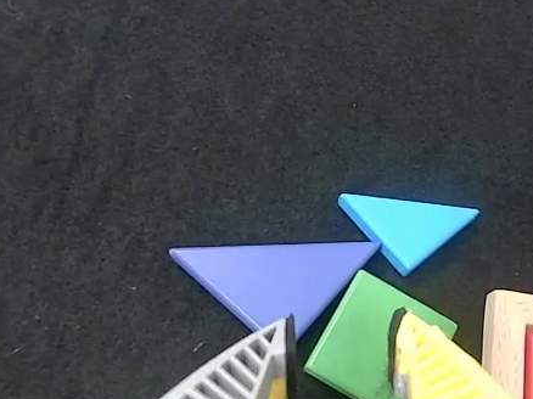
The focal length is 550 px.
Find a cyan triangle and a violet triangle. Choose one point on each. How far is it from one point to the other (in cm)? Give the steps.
Cyan triangle: pixel (416, 224), depth ≈ 18.3 cm
Violet triangle: pixel (276, 276), depth ≈ 17.0 cm
Difference across the image ≈ 4.8 cm
Depth difference = 18.3 − 17.0 = 1.3 cm
Total distance = √(difference across the image² + depth difference²) = √(4.8² + 1.3²) = 5.0 cm
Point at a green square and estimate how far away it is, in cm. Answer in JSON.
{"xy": [366, 310], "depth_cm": 16.7}
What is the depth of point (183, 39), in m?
0.207
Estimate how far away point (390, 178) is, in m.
0.195
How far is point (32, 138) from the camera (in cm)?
18.8
